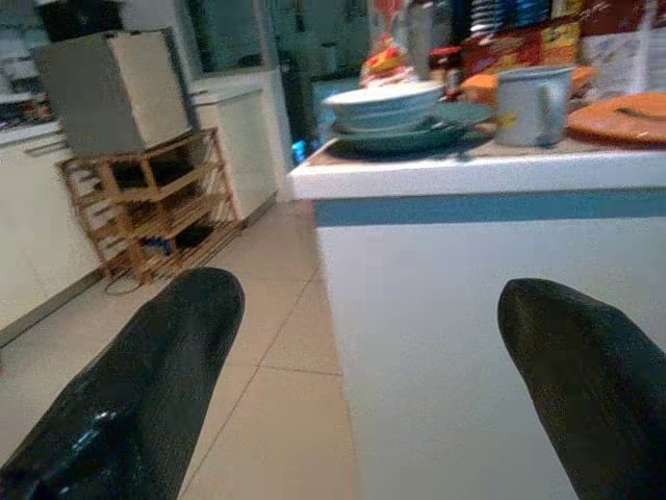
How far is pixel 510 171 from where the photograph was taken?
0.441 metres

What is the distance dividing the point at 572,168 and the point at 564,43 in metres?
0.378

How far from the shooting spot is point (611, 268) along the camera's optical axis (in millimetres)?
477

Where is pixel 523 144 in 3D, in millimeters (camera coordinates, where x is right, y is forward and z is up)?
(206, 473, 119)

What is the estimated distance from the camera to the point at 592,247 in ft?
1.544

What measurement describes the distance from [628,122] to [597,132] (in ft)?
0.338

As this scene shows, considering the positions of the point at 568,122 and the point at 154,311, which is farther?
the point at 568,122

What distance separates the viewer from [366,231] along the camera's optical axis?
0.535m

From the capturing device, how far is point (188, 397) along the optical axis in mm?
74

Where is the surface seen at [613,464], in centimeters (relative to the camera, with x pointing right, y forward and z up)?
(4.1, 6.4, -3.2)

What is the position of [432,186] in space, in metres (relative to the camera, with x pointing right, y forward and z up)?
(0.103, 0.471, 0.071)

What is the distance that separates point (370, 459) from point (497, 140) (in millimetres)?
581

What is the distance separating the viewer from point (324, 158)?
0.543 meters

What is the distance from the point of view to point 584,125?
0.459 metres

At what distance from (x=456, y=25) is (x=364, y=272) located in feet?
1.918

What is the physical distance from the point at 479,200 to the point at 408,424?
397 millimetres

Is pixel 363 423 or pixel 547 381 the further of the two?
pixel 363 423

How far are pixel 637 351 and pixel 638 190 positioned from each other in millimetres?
452

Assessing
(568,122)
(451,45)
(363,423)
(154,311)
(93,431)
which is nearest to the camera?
(93,431)

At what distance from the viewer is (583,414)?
0.235ft

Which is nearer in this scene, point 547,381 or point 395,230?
point 547,381

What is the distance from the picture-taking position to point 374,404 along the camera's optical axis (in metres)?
0.683

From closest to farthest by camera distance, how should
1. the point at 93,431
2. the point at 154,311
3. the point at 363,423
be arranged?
the point at 93,431 → the point at 154,311 → the point at 363,423
